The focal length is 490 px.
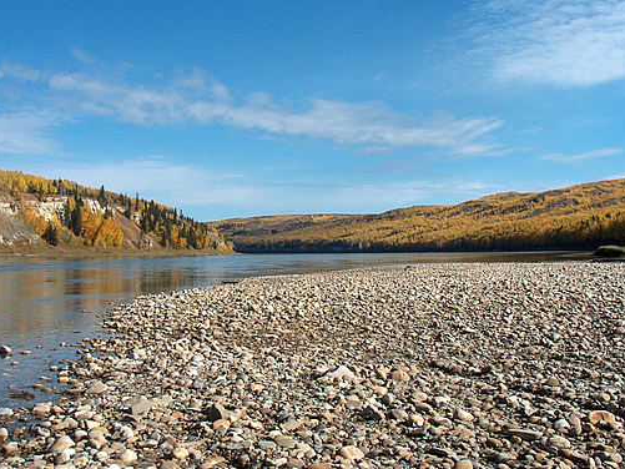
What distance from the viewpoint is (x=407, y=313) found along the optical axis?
1778 cm

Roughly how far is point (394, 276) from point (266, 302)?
651 inches

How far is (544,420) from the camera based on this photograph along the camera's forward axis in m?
7.90

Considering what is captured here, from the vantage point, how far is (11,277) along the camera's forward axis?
1759 inches

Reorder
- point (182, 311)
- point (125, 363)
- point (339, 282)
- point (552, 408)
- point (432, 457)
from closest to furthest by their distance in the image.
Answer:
1. point (432, 457)
2. point (552, 408)
3. point (125, 363)
4. point (182, 311)
5. point (339, 282)

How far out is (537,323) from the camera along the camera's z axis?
1526cm

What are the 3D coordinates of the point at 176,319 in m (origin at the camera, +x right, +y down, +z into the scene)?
(-5.16, 3.25, 18.15)

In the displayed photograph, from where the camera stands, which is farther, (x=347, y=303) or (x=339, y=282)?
(x=339, y=282)

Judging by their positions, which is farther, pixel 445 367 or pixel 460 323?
pixel 460 323

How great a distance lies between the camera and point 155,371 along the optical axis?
1131 centimetres

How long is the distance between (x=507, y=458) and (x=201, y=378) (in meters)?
6.41

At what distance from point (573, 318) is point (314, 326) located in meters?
8.15

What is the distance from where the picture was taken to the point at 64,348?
14.2 metres

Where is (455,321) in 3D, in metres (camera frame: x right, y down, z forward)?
(4.65, 2.84, 16.10)

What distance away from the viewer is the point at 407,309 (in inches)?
729

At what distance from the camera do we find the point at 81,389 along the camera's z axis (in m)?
9.99

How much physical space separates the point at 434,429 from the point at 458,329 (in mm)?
7827

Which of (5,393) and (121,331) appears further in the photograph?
(121,331)

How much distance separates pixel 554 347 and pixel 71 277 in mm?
45481

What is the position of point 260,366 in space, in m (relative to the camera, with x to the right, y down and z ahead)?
(-1.27, 3.18, 11.65)

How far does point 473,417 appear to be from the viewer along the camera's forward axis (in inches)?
322

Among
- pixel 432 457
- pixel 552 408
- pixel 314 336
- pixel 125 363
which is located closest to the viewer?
pixel 432 457

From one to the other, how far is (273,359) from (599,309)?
1152 cm
